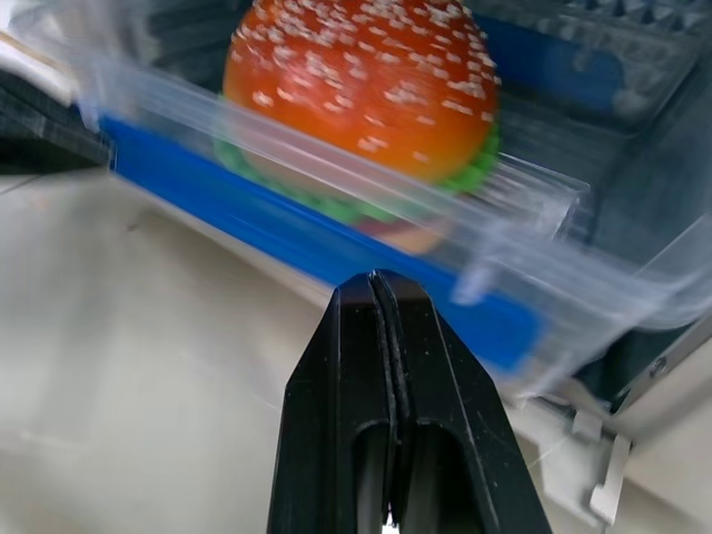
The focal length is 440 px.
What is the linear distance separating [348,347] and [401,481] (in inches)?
0.79

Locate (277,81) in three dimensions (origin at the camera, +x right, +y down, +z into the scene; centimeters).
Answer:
(-2.2, -5.8, 13.7)

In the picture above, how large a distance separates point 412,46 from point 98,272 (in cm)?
17.6

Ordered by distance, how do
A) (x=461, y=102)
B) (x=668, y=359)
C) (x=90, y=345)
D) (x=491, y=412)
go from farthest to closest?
(x=90, y=345), (x=461, y=102), (x=668, y=359), (x=491, y=412)

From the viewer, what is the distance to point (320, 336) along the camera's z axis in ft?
0.238

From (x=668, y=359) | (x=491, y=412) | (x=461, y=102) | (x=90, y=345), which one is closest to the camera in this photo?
(x=491, y=412)

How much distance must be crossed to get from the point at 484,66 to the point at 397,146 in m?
0.051

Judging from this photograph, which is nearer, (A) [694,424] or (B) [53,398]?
(A) [694,424]

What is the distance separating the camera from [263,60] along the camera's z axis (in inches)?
5.50

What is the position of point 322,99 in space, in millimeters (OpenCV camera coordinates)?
(-8, -51, 133)

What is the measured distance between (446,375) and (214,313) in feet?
0.509

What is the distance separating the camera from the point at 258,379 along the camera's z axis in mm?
176

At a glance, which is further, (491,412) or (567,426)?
(567,426)

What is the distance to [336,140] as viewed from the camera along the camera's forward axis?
13.3 cm

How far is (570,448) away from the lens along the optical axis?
5.18 inches

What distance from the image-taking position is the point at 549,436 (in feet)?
0.440

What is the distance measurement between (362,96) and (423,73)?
2.2cm

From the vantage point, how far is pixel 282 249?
5.63 inches

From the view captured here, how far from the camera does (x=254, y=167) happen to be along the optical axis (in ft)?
0.468

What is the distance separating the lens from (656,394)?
114 mm

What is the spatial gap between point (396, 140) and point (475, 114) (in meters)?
0.034

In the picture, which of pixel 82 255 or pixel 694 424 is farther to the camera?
pixel 82 255

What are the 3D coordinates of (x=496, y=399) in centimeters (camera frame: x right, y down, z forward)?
(2.1, 1.9, 6.2)
